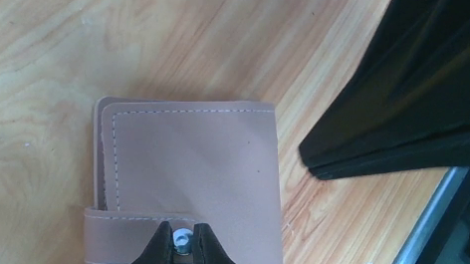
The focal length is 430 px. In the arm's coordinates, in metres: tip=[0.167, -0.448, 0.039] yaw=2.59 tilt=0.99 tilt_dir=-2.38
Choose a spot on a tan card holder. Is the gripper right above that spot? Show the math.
Tan card holder: pixel (186, 162)
Spot straight below the gripper: (162, 225)
Gap right in the image ~ 0.003 m
Gap up in the image ~ 0.024 m
Image right, in the arm's axes = (cos(yaw), sin(yaw)) = (cos(2.59), sin(2.59)) = (-0.852, 0.524)
Image up, in the arm's axes = (-sin(yaw), cos(yaw)) = (-0.524, -0.852)
Move = gap right * image right + gap up * image up = 0.003 * (-0.852, 0.524) + 0.024 * (-0.524, -0.852) = (-0.015, -0.019) m
Target = tip + move = (0.167, -0.448) + (-0.015, -0.019) = (0.152, -0.467) m
Distance to move = sqrt((-0.015)**2 + (-0.019)**2) = 0.024 m
Lined up (within 0.02 m)? 0.024 >= 0.02, so no
